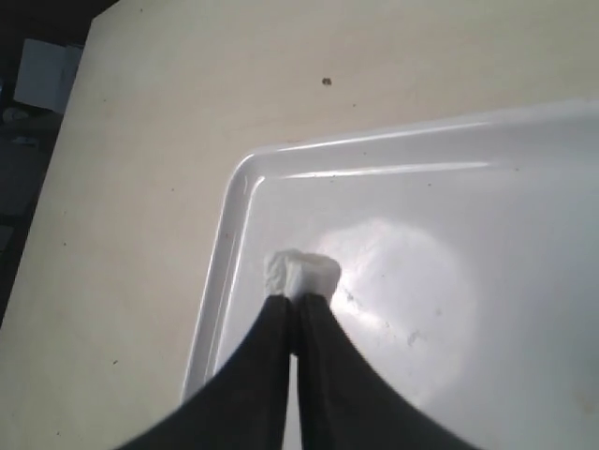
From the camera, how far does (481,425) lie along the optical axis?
15.3 cm

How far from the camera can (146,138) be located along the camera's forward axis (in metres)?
0.47

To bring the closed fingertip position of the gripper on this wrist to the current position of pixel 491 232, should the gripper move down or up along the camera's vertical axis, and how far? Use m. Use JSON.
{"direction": "up", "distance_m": 0.022}

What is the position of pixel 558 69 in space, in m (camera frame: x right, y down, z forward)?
(0.092, -0.048, 0.164)

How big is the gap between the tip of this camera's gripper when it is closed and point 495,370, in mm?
77

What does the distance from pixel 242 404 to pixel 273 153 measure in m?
0.21

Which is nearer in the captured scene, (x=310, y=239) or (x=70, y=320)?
(x=310, y=239)

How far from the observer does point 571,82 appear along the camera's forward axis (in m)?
0.16

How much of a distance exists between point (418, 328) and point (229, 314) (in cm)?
13.5

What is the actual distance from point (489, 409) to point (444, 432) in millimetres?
105

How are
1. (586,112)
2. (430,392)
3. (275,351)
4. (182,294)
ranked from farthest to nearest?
(182,294), (430,392), (586,112), (275,351)

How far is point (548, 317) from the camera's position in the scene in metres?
0.14

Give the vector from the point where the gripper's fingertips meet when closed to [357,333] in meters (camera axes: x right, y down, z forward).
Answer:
(0.026, 0.023, 0.080)

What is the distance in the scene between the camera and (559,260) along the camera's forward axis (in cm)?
14.7

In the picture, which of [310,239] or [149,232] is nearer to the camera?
[310,239]

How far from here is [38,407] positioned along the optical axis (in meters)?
0.51

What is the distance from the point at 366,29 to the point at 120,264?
313 mm

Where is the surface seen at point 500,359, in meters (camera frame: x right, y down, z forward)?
(0.066, 0.051, 0.153)

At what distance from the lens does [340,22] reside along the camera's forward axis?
0.27 metres

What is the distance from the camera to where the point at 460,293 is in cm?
16.9

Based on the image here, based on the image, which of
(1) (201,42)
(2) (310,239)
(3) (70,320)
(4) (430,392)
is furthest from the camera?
(3) (70,320)

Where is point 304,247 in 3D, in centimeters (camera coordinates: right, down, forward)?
(0.3, 2.2, 24.0)

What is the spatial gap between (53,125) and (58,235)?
3.828 ft

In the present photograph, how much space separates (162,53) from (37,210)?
41.8 centimetres

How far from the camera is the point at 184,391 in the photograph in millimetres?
282

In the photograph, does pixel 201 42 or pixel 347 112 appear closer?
pixel 347 112

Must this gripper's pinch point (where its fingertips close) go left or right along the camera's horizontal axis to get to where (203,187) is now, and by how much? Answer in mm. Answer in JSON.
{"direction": "left", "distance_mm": 71}
